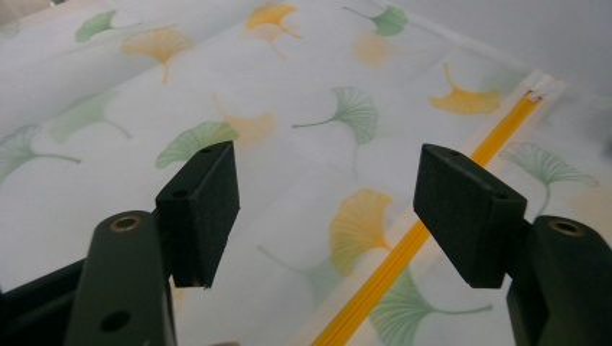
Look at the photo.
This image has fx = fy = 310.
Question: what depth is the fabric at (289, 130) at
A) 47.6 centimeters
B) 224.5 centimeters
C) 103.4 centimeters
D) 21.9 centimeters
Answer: D

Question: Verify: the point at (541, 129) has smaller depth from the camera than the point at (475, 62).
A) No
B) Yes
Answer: B

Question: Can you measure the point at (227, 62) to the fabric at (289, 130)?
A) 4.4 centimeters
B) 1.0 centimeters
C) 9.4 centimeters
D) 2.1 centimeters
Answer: C

